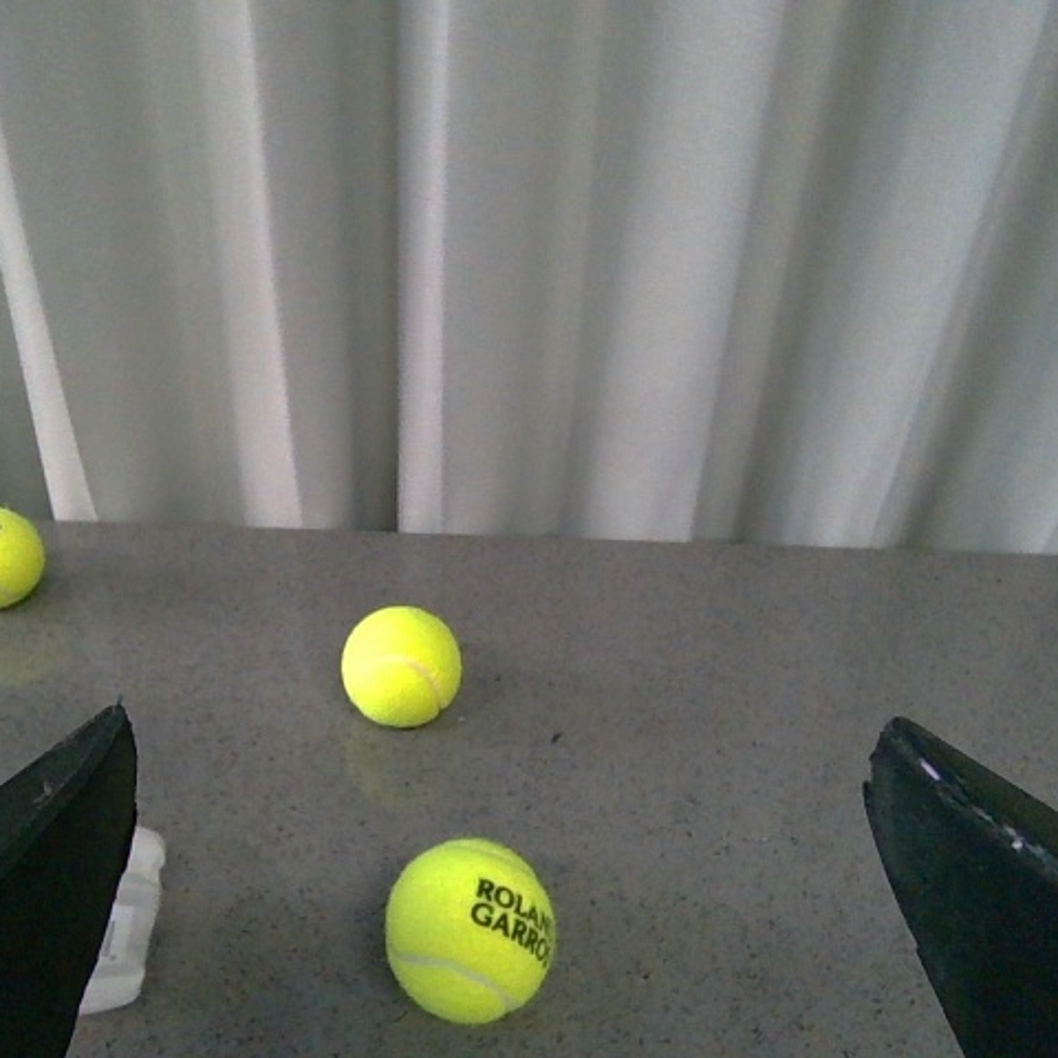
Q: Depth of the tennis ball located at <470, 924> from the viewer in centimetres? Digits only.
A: 33.1
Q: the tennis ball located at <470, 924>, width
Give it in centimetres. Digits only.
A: 6.8
